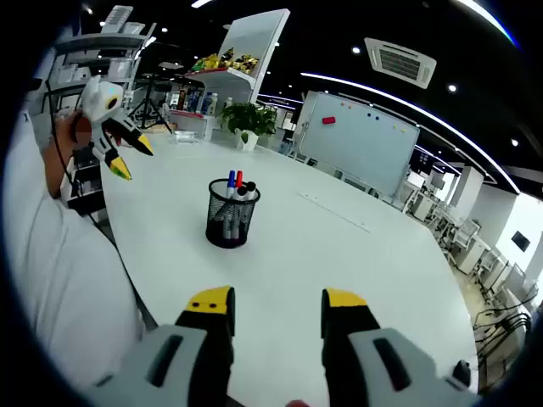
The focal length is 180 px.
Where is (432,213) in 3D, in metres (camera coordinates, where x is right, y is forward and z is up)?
(4.625, 4.005, -0.284)

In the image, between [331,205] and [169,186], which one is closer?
[169,186]

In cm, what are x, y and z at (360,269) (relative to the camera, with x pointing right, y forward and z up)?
(17.4, 34.8, -14.4)

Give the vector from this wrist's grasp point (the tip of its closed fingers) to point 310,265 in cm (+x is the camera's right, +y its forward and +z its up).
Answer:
(4.4, 19.4, -6.2)

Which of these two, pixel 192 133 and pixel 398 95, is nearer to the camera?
pixel 192 133

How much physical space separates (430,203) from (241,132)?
5.631 metres

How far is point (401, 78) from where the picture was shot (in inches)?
69.29

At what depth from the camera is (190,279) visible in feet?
0.703

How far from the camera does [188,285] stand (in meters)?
0.204

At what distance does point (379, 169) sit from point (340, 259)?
3.650 feet

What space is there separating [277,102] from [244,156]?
5.387 meters

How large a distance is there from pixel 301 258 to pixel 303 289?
0.080 meters

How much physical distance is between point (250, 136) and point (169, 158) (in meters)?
0.555

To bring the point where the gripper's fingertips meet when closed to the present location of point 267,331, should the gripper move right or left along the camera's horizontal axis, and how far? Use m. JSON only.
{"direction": "left", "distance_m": 0.028}

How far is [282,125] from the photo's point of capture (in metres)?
5.537

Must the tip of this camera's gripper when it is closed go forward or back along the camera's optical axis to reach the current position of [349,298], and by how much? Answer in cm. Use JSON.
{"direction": "back", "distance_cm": 4.2}

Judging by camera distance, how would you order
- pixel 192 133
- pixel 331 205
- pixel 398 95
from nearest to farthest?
1. pixel 331 205
2. pixel 192 133
3. pixel 398 95

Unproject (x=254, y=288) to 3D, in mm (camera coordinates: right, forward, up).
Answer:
(-39, 239, -124)

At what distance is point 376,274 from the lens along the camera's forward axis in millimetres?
344

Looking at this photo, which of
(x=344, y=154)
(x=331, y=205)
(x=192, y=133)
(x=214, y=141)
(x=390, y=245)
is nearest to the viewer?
(x=390, y=245)

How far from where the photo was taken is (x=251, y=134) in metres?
1.017

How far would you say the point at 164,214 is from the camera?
0.312 meters

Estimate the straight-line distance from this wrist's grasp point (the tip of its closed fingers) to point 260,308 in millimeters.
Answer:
126

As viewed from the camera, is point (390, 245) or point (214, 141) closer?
point (390, 245)

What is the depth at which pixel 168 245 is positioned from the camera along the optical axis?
9.87 inches

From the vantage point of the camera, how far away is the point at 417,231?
736 millimetres

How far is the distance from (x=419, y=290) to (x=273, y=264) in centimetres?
38.3
